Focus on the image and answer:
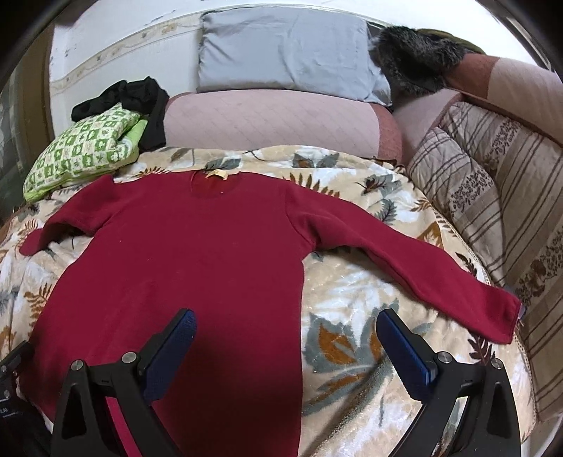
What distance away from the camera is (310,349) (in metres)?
0.196

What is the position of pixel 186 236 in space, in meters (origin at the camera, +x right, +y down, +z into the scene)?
(-0.139, -0.019, 0.291)

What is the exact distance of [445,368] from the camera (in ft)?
0.176

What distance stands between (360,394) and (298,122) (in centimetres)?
58.1

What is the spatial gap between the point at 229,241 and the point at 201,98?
0.522m

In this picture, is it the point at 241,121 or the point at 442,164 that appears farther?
the point at 241,121

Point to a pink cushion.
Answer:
[271, 116]

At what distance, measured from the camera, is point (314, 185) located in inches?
17.25

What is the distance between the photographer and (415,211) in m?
0.402

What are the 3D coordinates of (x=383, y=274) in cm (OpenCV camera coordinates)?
(13.3, 3.3, 26.7)

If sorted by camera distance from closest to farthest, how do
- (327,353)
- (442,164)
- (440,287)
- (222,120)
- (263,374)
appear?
(263,374) → (327,353) → (440,287) → (442,164) → (222,120)

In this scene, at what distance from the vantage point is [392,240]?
294 millimetres

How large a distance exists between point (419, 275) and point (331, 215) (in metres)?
0.150

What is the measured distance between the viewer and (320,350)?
0.194 m

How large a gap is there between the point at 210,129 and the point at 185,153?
0.096 m

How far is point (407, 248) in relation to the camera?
0.916 feet

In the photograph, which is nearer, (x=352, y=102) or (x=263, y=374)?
(x=263, y=374)

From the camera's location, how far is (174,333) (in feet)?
0.273
